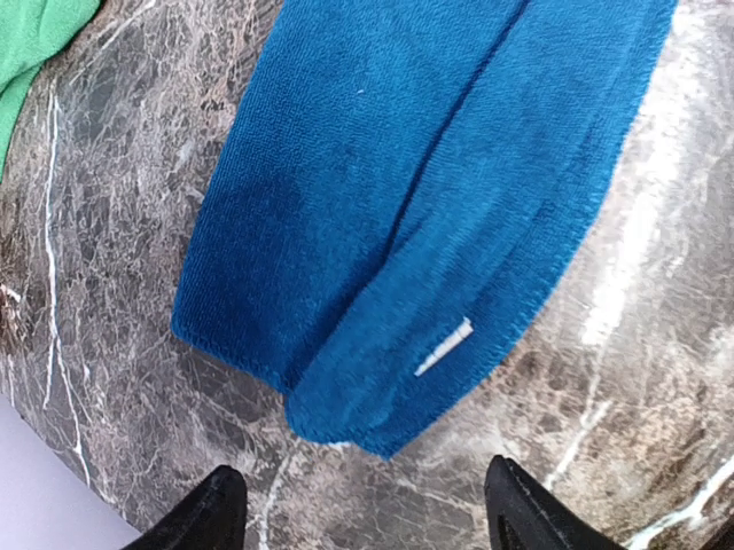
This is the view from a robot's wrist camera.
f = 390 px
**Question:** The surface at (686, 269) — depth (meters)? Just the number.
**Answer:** 0.099

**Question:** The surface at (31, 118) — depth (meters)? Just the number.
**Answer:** 0.176

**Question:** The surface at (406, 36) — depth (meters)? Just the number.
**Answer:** 0.109

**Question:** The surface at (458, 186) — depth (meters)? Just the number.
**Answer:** 0.109

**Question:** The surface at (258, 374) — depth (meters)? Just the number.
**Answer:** 0.142

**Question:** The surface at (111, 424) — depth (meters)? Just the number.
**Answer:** 0.196

